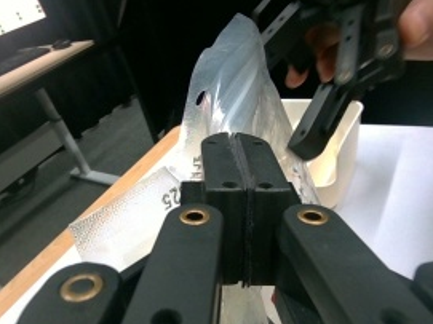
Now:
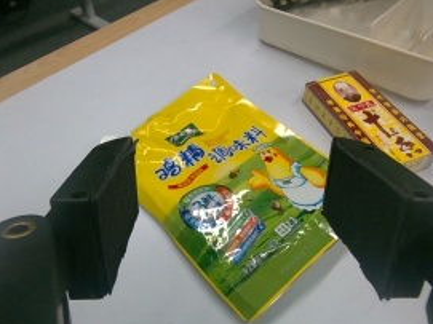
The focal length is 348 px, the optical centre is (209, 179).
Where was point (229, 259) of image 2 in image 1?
out of view
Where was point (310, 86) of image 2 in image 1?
hidden
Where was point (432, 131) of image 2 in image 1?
hidden
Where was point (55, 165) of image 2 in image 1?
out of view
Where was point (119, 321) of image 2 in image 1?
out of view
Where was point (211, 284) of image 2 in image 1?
out of view
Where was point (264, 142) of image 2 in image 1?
hidden
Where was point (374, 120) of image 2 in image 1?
hidden
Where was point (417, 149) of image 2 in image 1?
hidden
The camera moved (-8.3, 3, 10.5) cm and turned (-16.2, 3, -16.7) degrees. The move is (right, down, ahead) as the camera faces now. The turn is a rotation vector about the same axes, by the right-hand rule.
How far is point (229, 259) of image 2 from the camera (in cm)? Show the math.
Same point in image 1: out of view, so can't triangulate
Estimated depth ≈ 23.2 cm
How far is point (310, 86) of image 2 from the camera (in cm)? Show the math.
Same point in image 1: hidden, so can't triangulate
Estimated depth ≈ 34.0 cm
